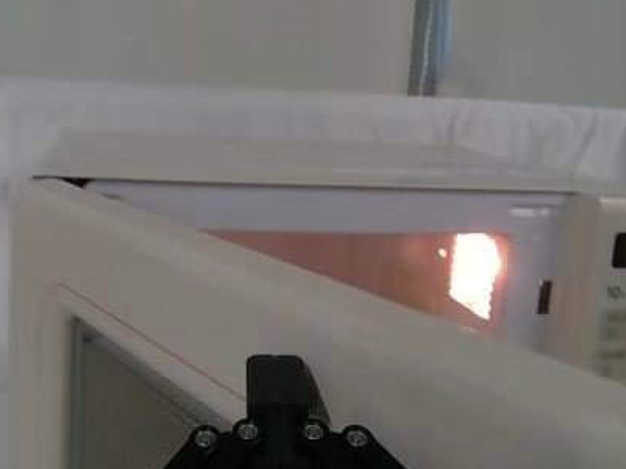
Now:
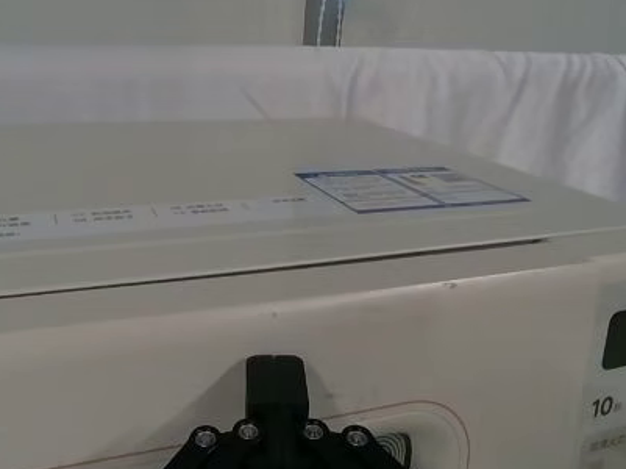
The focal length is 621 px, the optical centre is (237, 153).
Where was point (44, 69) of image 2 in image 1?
[234, 105]
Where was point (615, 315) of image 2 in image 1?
[618, 234]
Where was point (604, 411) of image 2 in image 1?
[615, 295]
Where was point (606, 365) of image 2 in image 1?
[614, 264]
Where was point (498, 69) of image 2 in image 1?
[570, 120]
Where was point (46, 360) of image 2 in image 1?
[325, 203]
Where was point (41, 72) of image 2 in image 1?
[232, 107]
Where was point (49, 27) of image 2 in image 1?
[212, 81]
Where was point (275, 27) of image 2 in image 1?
[385, 86]
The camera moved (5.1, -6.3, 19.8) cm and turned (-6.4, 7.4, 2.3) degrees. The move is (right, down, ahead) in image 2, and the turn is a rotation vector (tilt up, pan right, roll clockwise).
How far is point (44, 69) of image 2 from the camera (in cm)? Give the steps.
In image 1: (234, 105)
Lens distortion: small
Corrected for the turn = (234, 105) rotated by (6.4, -7.4, -2.3) degrees = (149, 35)
Disparity in x = 149 - 44 = 105 px
Pixels from centre = 149 - 237 = -88 px
Depth = (focal length * move right - pixels from centre * move ahead) / disparity = (621 * 5.1 - (-88) * 19.8) / 105 = (3167.1 - (-1742.4)) / 105 = 4909.5 / 105 = 46.8 cm
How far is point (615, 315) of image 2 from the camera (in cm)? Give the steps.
In image 1: (618, 234)
Lens distortion: small
Corrected for the turn = (618, 234) rotated by (6.4, -7.4, -2.3) degrees = (514, 148)
Disparity in y = 148 - 315 = -167 px
Pixels from centre = 148 - 153 = -5 px
Depth = (focal length * move down - pixels from centre * move ahead) / disparity = (621 * (-6.3) - (-5) * 19.8) / (-167) = (-3912.3 - (-99)) / (-167) = -3813.3 / (-167) = 22.8 cm
